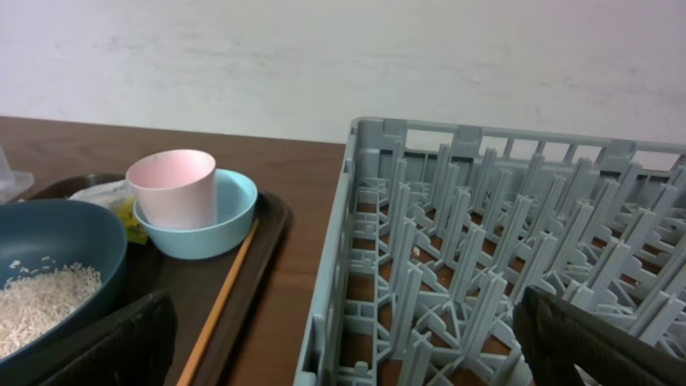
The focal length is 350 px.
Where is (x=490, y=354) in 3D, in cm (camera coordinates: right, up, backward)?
(11.6, -12.6, -26.6)

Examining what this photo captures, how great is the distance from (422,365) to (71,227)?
0.348m

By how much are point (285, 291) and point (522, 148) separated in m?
0.392

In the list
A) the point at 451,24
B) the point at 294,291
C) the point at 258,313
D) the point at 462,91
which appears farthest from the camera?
the point at 462,91

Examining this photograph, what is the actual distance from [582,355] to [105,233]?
1.202ft

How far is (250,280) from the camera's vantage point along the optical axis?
0.323 metres

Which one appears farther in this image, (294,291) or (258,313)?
(294,291)

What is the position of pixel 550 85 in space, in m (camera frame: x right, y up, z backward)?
(0.328, 0.165, -0.537)

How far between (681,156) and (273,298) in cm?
48.5

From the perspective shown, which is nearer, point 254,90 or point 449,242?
point 449,242

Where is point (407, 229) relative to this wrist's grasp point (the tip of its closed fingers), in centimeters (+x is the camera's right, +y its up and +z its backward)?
(5.2, 0.5, -17.2)

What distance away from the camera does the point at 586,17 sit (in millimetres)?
489

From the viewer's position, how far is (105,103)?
2.048 ft

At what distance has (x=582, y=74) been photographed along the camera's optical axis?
526 mm

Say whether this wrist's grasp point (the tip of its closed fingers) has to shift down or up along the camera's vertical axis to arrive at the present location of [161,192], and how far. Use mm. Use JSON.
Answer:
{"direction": "up", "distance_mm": 34}

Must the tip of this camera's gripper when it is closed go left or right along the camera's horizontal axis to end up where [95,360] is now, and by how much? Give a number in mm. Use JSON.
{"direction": "left", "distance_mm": 46}

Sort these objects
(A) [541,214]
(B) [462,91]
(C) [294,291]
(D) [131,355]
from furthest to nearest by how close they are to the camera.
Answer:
(B) [462,91] > (A) [541,214] > (C) [294,291] > (D) [131,355]

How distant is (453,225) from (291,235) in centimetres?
17.5

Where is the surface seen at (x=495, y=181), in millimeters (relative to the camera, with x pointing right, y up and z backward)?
(202, 12, -449)

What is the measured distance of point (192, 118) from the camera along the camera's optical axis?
62.4 centimetres

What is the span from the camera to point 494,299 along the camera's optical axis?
0.215 m

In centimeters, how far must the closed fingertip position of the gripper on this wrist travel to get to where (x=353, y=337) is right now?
18.9

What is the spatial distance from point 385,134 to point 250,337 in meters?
0.289

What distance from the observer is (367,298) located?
30.4 cm

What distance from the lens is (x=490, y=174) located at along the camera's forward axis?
44.0 cm

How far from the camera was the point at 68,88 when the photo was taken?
617mm
